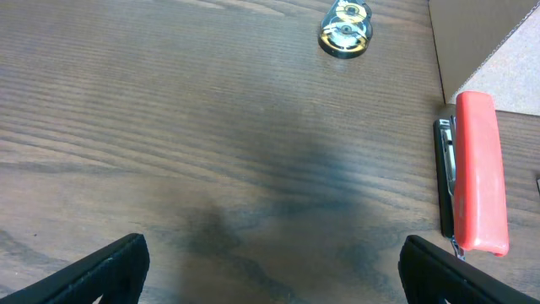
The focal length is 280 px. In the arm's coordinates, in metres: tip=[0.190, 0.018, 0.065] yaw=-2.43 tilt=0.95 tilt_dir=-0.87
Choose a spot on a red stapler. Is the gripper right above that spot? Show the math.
Red stapler: pixel (467, 142)
Going straight down, the gripper lands at: (266, 269)
Offset right in the image ≈ 0.120 m
Offset up in the image ≈ 0.069 m
Image right, in the arm's axes = (cos(yaw), sin(yaw)) = (cos(-2.43), sin(-2.43)) = (-0.757, -0.653)
Image up, in the arm's axes = (-sin(yaw), cos(yaw)) = (0.653, -0.757)
Move = offset right × image right + offset up × image up = 0.120 × (-0.757, -0.653) + 0.069 × (0.653, -0.757) = (-0.046, -0.131) m
Goal = tip + move = (0.190, 0.018) + (-0.046, -0.131) = (0.144, -0.113) m
Distance to move = √((-0.046)² + (-0.131)²) = 0.139 m
Lined up (within 0.02 m)? 0.139 ≥ 0.02, so no
